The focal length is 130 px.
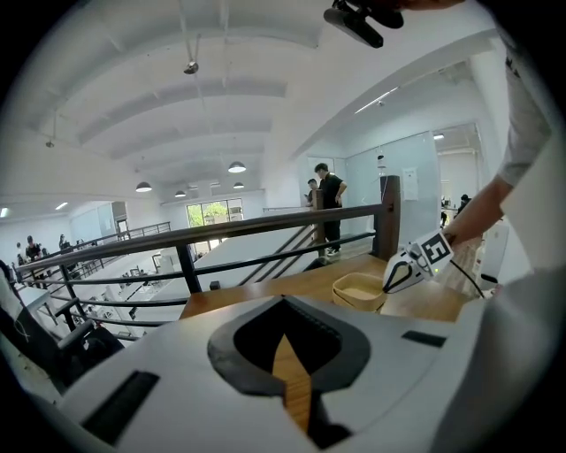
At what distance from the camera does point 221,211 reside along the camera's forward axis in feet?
17.88

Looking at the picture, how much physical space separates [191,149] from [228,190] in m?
2.27

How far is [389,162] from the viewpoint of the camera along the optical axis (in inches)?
94.39

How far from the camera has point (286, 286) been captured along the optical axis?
54.1 cm

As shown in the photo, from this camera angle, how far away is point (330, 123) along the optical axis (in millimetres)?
1521

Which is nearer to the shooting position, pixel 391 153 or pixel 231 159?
pixel 391 153

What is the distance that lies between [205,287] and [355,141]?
4941mm

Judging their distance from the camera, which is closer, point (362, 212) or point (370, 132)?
point (362, 212)

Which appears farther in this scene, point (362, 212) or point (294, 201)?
point (294, 201)

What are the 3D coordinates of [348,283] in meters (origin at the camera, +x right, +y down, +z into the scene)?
(0.247, 0.202, 0.447)

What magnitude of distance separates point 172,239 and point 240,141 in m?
4.79

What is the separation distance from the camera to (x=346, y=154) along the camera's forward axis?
138.33 inches

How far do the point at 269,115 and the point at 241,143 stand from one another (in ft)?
5.15

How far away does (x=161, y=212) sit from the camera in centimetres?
496.2

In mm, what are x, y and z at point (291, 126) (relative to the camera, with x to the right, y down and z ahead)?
(198, -2234, 2471)

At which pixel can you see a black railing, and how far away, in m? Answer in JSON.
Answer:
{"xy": [264, 231], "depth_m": 0.679}

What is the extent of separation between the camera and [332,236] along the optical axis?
8.403 ft

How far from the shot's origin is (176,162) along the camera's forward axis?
412.8cm
